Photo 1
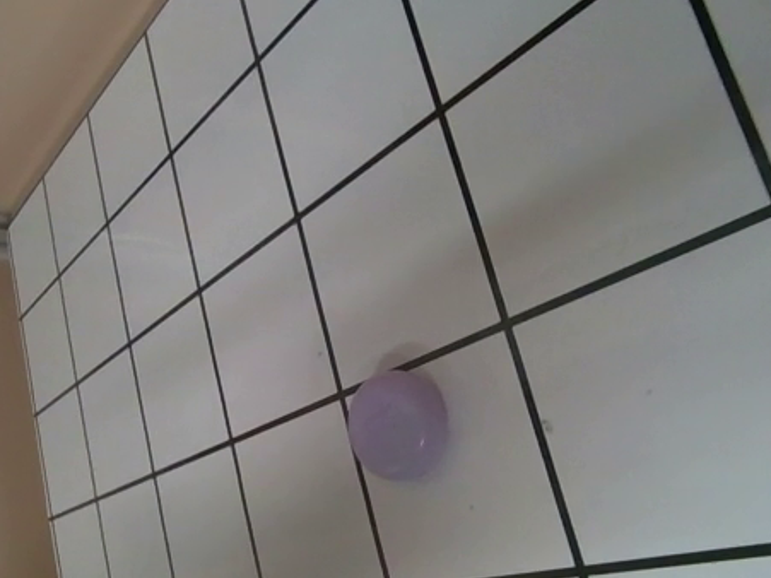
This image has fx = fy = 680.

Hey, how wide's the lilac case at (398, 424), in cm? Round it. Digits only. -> 5
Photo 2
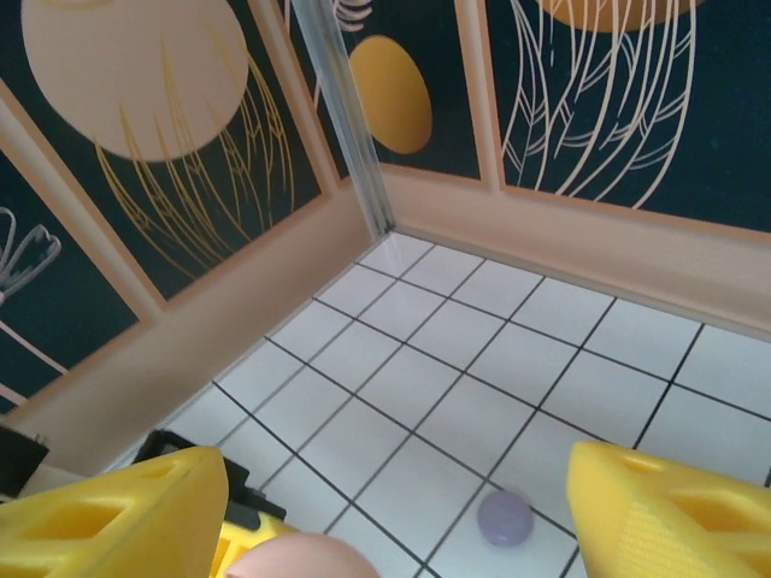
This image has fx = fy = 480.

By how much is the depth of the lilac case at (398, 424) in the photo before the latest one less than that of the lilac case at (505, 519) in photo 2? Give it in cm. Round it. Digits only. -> 13
